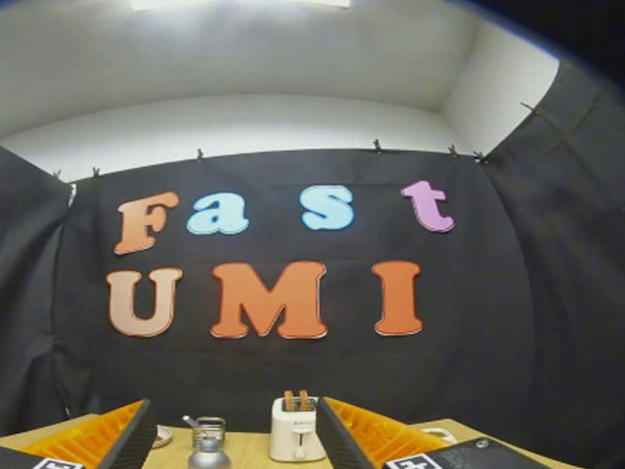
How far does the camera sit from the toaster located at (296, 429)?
Approximately 0.559 m
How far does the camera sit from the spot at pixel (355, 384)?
Approximately 0.882 m
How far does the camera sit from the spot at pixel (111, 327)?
Approximately 0.960 m
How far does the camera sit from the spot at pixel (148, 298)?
Approximately 1.001 m
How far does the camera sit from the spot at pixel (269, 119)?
Approximately 1.666 m
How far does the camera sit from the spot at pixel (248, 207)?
Approximately 1.139 m
